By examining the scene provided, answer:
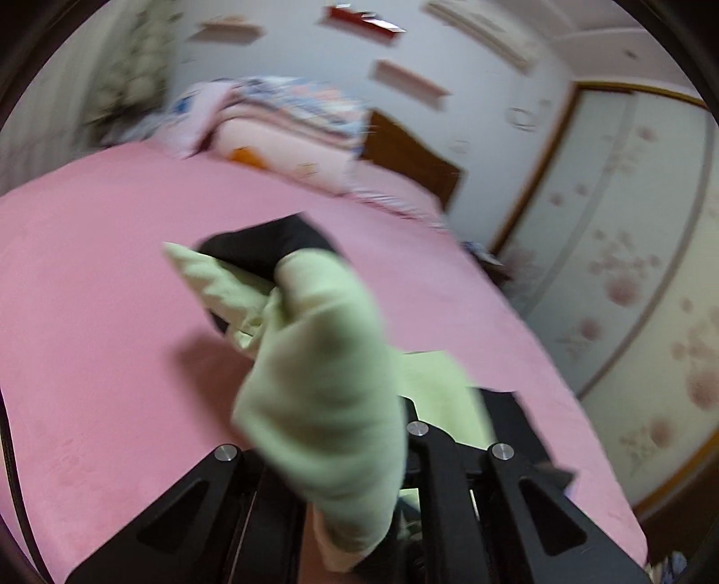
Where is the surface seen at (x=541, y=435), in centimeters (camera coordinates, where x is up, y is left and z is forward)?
(-20.9, -29.4, 34.0)

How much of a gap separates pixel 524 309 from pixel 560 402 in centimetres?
130.1

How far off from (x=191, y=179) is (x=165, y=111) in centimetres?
124.9

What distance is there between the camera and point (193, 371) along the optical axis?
229 mm

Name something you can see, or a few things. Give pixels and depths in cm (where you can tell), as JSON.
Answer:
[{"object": "black garment", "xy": [269, 242]}, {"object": "green garment", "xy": [324, 382], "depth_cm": 5.7}]

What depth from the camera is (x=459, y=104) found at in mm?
1406

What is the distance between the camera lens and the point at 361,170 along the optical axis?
1.389m

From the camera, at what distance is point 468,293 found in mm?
793

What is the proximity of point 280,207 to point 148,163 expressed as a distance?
20.95 inches

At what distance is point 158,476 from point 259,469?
0.519 feet

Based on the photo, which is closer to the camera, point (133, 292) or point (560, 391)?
point (133, 292)

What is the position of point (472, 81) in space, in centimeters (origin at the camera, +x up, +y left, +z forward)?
(151.6, -77.8, 131.3)

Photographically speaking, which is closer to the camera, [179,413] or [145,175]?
[179,413]

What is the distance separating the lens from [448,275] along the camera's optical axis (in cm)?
85.8

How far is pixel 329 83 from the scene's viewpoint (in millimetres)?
1316

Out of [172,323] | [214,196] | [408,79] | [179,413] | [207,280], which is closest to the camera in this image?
[207,280]

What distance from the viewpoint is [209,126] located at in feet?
2.827

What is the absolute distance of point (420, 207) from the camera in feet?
4.524
